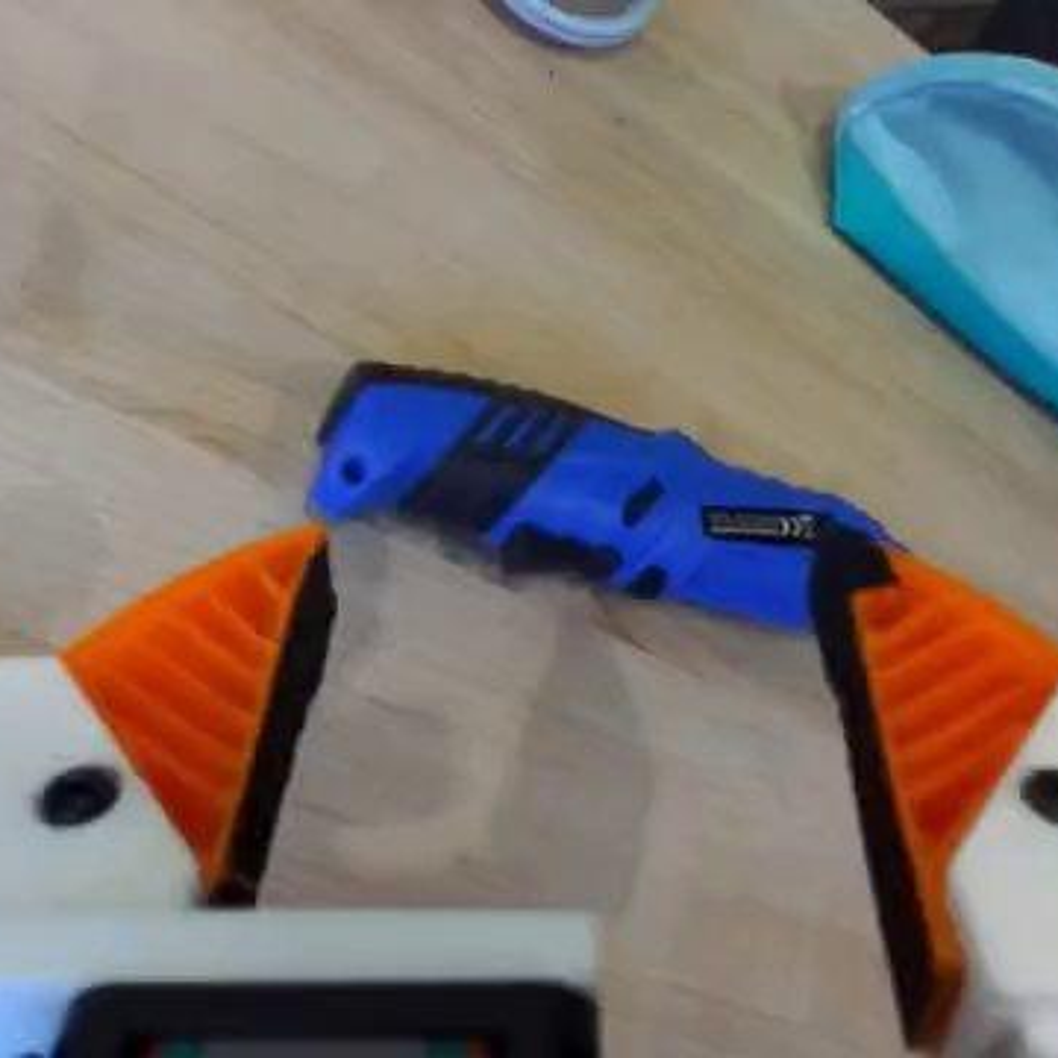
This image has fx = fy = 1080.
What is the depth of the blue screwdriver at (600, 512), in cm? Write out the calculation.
Real span ≈ 4.6 cm
Opposite edges: (581, 579), (625, 424)
Span in the image = √((625 − 581)² + (579 − 424)²) = 161 px
Distance from the camera = focal length × real span ÷ span in the image = 1080 × 4.6 ÷ 161 = 30.9 cm
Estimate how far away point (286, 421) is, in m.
0.30
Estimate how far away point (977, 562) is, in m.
0.43
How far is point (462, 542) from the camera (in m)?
0.32
